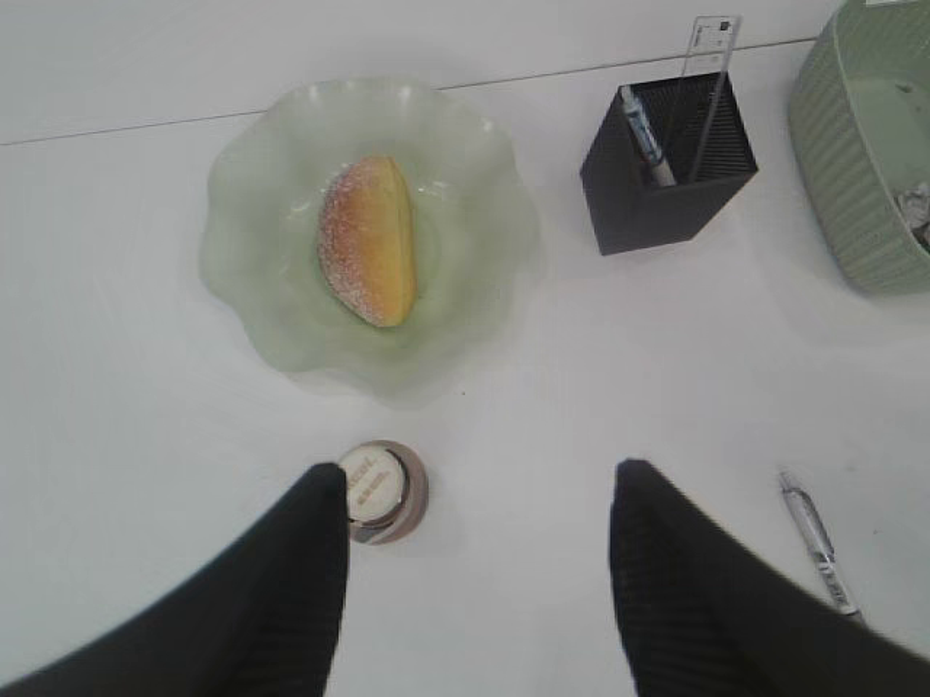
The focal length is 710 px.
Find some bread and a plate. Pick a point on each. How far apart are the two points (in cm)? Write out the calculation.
Bread: at (374, 240), depth ≈ 45.4 cm
Plate: at (255, 291), depth ≈ 46.7 cm
Gap in the image plane ≈ 8.5 cm
Depth gap = 46.7 − 45.4 = 1.3 cm
Straight-line distance = √(gap in the image plane² + depth gap²) = √(8.5² + 1.3²) = 8.6 cm
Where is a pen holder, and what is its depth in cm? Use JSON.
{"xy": [661, 204], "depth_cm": 44.7}
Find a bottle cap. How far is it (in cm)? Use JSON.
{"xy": [381, 487], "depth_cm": 31.4}
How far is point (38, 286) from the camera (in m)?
0.502
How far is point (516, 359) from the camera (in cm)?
50.4
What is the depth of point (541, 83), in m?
0.567
